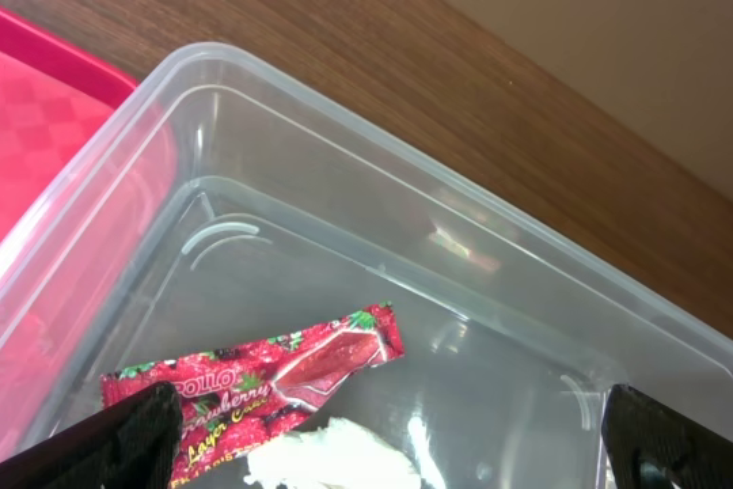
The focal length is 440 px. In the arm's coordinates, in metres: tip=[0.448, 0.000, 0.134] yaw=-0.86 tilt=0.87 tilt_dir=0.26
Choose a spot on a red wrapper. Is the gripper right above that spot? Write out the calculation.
Red wrapper: at (253, 386)
Going straight down, the gripper lands at: (274, 397)
Error right in the image ≈ -0.009 m
Error up in the image ≈ 0.005 m
Image right, in the arm's axes = (cos(yaw), sin(yaw)) = (cos(-0.86), sin(-0.86)) = (0.652, -0.758)
Image up, in the arm's axes = (-sin(yaw), cos(yaw)) = (0.758, 0.652)
Move = error right × image right + error up × image up = -0.009 × (0.652, -0.758) + 0.005 × (0.758, 0.652) = (-0.002, 0.010) m
Goal = tip + move = (0.448, 0.000) + (-0.002, 0.010) = (0.446, 0.010) m
Length of the move = √((-0.002)² + 0.010²) = 0.010 m
Lined up (within 0.02 m)? 0.010 < 0.02, so yes
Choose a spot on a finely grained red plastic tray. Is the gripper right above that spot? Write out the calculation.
Finely grained red plastic tray: at (41, 90)
Going straight down, the gripper lands at: (274, 397)
Error right in the image ≈ -0.117 m
Error up in the image ≈ 0.136 m
Image right, in the arm's axes = (cos(yaw), sin(yaw)) = (cos(-0.86), sin(-0.86)) = (0.652, -0.758)
Image up, in the arm's axes = (-sin(yaw), cos(yaw)) = (0.758, 0.652)
Move = error right × image right + error up × image up = -0.117 × (0.652, -0.758) + 0.136 × (0.758, 0.652) = (0.027, 0.177) m
Goal = tip + move = (0.448, 0.000) + (0.027, 0.177) = (0.475, 0.177) m
Length of the move = √(0.027² + 0.177²) = 0.179 m
Lined up (within 0.02 m)? 0.179 ≥ 0.02, so no
